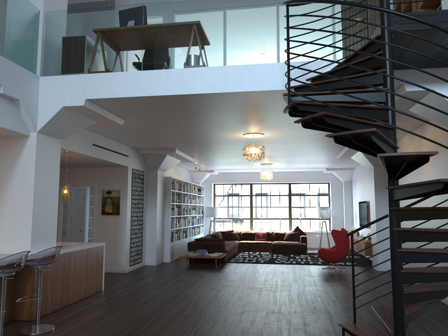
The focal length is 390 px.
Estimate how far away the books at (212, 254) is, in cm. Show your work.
Edges: (204, 256), (218, 254)
Actual size: about 37.0 cm
Size in pixels = sqrt((218 - 204)^2 + (256 - 254)^2) = 14 px
Depth = focal length * actual size / size in pixels = 390 * 37.0 / 14 = 1030.7 cm
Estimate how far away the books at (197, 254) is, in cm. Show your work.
Edges: (188, 254), (203, 254)
Actual size: about 39.6 cm
Size in pixels = 203 - 188 = 15 px
Depth = focal length * actual size / size in pixels = 390 * 39.6 / 15 = 1029.6 cm
